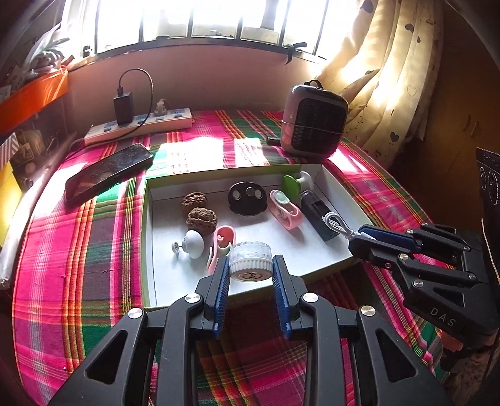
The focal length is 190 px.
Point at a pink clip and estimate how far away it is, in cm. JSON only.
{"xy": [287, 213], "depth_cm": 20.4}
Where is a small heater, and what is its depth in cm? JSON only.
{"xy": [315, 114], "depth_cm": 27.8}
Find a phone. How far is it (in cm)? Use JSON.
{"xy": [94, 179], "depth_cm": 21.4}
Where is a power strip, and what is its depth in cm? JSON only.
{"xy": [177, 119], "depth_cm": 34.8}
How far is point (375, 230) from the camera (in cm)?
13.8
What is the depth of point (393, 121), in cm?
62.6
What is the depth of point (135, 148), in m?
0.28
